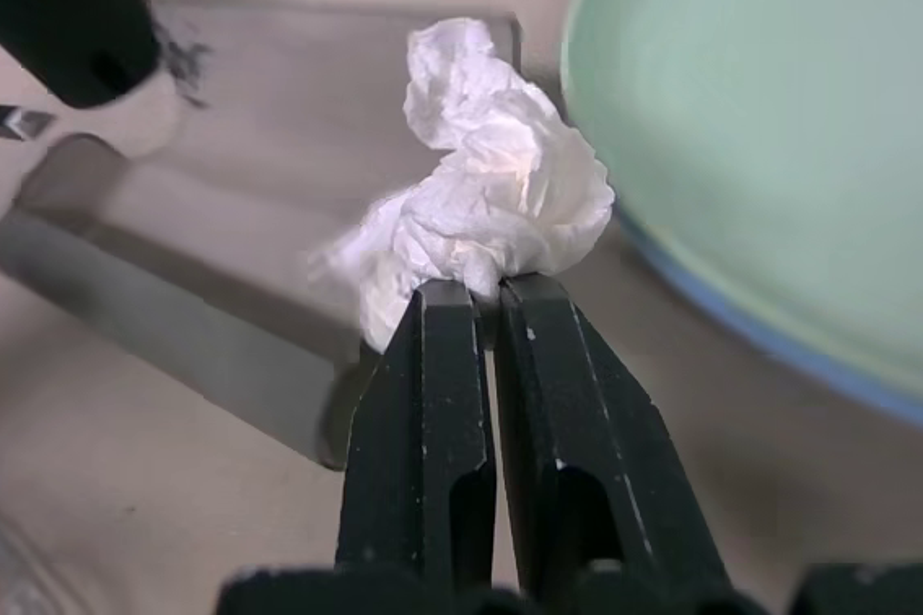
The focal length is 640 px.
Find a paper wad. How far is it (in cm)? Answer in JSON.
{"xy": [482, 204], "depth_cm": 10.2}
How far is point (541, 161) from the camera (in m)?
0.103
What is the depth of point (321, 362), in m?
0.132
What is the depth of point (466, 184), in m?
0.106
